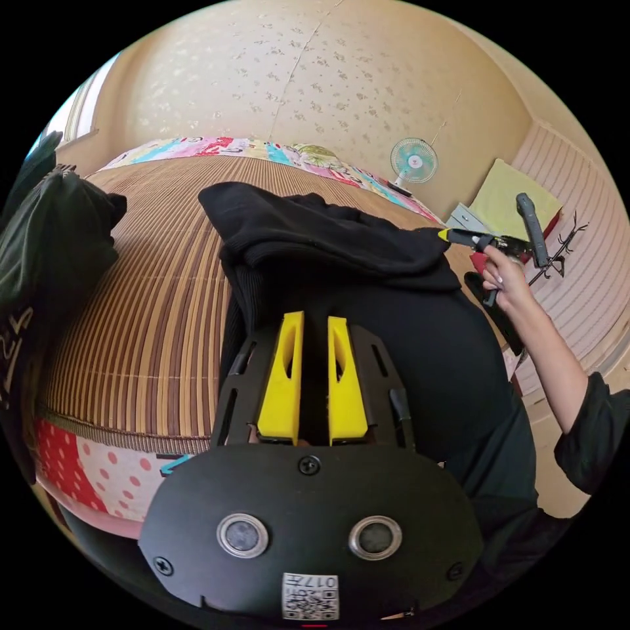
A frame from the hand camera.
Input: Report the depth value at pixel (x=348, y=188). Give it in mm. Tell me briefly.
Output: The distance from the camera to pixel (x=348, y=188) is 801 mm.
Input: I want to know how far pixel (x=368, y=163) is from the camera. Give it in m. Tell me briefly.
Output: Looking through the camera, pixel (x=368, y=163) is about 1.532 m away.
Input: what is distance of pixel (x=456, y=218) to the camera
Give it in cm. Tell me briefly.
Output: Pixel (x=456, y=218) appears at a camera distance of 208.0 cm.
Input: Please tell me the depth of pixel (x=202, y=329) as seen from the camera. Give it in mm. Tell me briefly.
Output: From the lens, pixel (x=202, y=329) is about 174 mm away.
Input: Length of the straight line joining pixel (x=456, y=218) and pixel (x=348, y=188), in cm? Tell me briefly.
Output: Pixel (x=348, y=188) lies at a distance from pixel (x=456, y=218) of about 249.1 cm.
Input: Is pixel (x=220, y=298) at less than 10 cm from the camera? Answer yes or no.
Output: no
